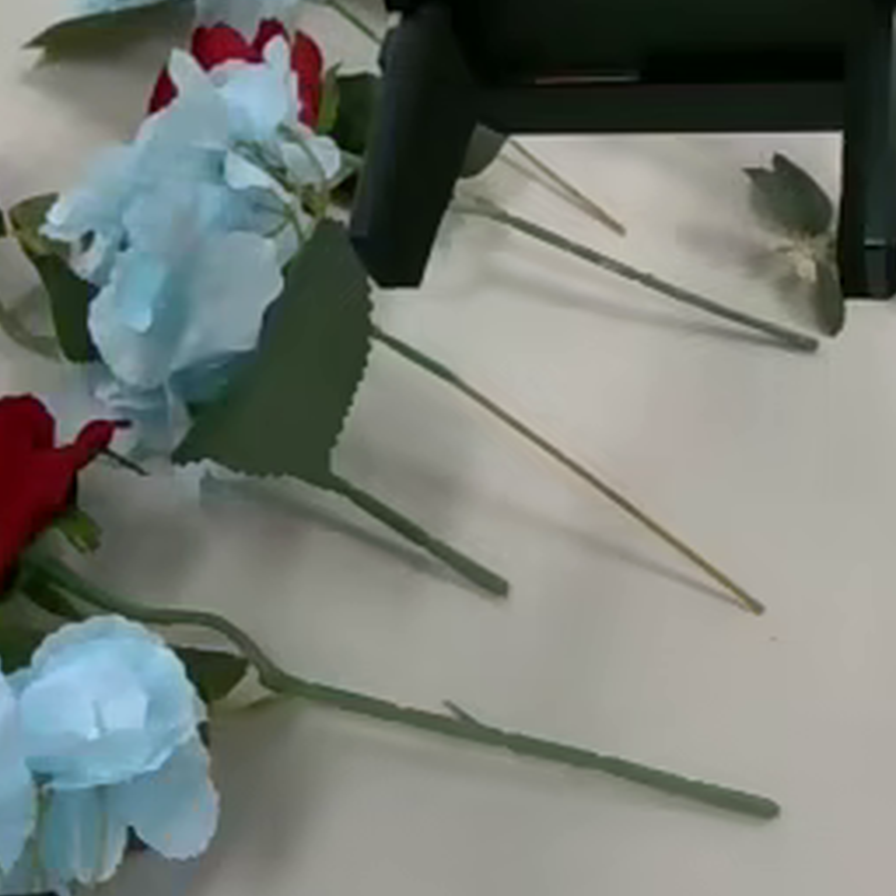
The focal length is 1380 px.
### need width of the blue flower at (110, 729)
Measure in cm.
approximately 4.0 cm

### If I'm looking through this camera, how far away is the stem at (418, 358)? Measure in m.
approximately 0.542 m

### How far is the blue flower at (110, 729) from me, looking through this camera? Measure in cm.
approximately 30.5 cm

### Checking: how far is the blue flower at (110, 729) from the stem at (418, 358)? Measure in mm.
approximately 248 mm

